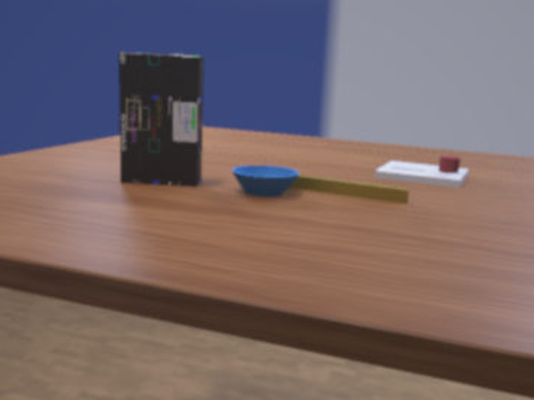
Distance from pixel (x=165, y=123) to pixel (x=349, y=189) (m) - 0.253 metres
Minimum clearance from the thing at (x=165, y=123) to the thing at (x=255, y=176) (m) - 0.047 metres
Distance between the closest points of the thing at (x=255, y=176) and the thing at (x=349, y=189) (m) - 0.011 metres
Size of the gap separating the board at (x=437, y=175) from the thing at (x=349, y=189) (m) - 0.146 metres
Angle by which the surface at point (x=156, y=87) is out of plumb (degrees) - 0 deg
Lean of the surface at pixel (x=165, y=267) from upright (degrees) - 90 deg
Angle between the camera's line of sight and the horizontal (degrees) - 13 deg
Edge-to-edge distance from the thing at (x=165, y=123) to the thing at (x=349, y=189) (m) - 0.096 metres
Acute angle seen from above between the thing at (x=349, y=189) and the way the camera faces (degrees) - 65 deg
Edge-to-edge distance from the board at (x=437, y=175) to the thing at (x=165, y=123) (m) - 0.272 metres
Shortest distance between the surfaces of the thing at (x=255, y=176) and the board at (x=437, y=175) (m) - 0.181 metres
